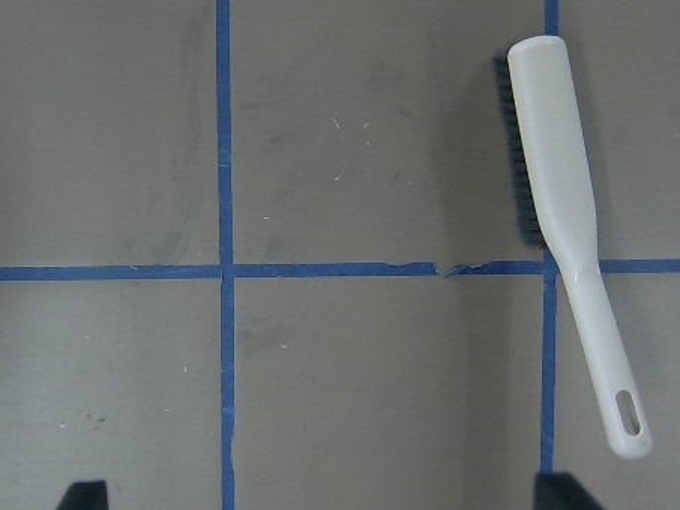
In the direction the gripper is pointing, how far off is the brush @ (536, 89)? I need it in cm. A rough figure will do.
32 cm
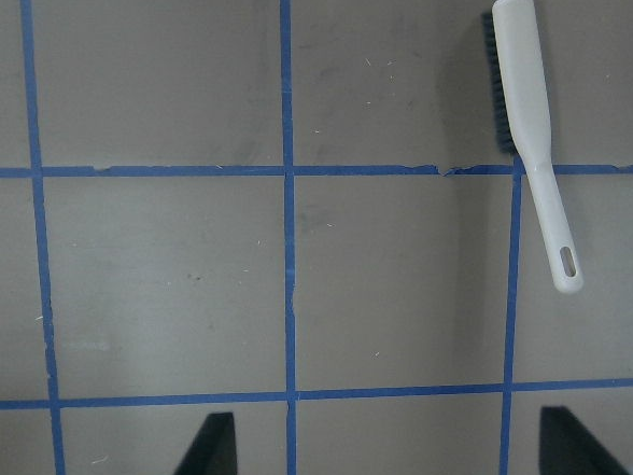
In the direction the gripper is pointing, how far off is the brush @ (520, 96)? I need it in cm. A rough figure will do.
32 cm
